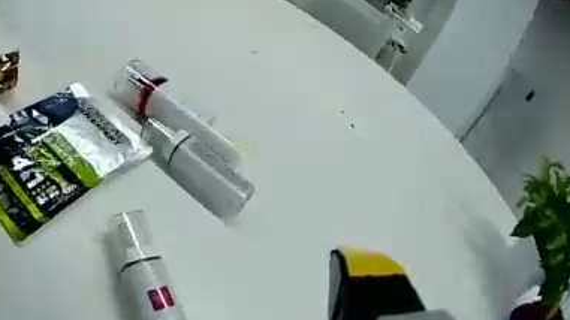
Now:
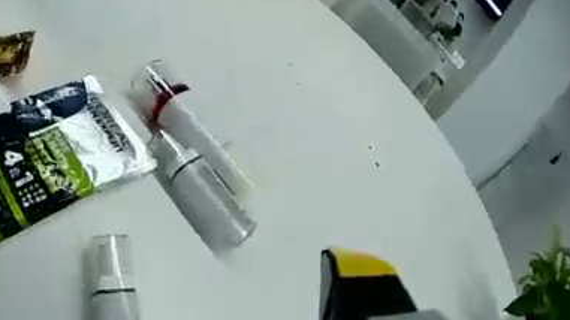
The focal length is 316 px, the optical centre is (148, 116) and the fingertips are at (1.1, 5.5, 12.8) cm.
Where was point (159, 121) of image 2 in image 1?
[146, 113]
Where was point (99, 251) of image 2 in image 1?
[119, 230]
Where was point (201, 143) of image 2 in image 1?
[189, 124]
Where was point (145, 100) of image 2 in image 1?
[130, 97]
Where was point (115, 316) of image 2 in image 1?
[147, 284]
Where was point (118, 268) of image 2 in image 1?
[139, 241]
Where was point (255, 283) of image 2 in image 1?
[264, 240]
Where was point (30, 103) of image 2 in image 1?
[25, 115]
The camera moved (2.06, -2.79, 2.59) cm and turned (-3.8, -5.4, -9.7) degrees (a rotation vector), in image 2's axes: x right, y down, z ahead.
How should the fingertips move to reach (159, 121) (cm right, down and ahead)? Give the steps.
Same point in image 1: (146, 113)
Lens distortion: small
Without the rotation = (146, 113) rotated by (3.8, 5.4, 9.7) degrees = (178, 94)
Parallax in y = 94 - 121 = -27 px
Pixels from centre = 94 - 116 = -22 px
Depth = (focal length * move down - pixels from centre * move ahead) / parallax = (316 * (-2.79) - (-22) * 2.59) / (-27) = (-881.64 - (-56.98)) / (-27) = -824.66 / (-27) = 30.5 cm
Right of the camera = (x - centre x) * depth / focal length = (159 - 148) * 30.5 / 316 = 1.1 cm
Down from the camera = (y - centre y) * depth / focal length = (121 - 116) * 30.5 / 316 = 0.5 cm
Offset = (right, down, depth) - fingertips = (1.1, 0.5, 30.5) - (1.1, 5.5, 12.8) = (0.0, -5.0, 17.7) cm
Would closing now pinch that exact spot? no
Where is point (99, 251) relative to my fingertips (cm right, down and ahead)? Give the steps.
Same point in image 1: (119, 230)
Lens distortion: too large to triangulate
Depth ~ 19.9 cm
Right of the camera ~ -3.3 cm
Down from the camera ~ 9.2 cm
Offset = (right, down, depth) - fingertips = (-3.3, 9.2, 19.9) - (1.1, 5.5, 12.8) = (-4.4, 3.7, 7.1) cm
Would closing now pinch that exact spot? no
